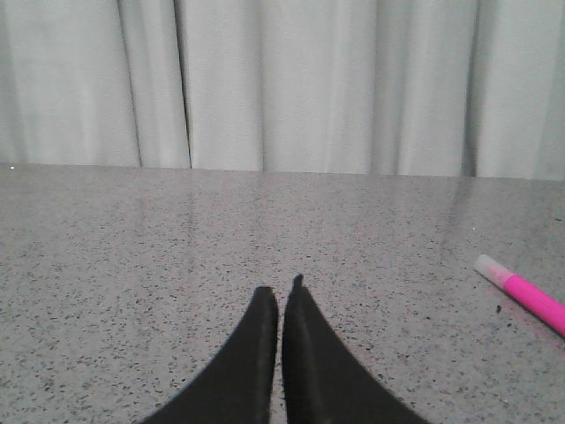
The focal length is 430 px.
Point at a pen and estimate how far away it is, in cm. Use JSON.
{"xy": [550, 311], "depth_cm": 29.2}
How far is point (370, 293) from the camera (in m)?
0.328
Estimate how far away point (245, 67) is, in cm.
59.1
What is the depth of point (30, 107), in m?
0.598
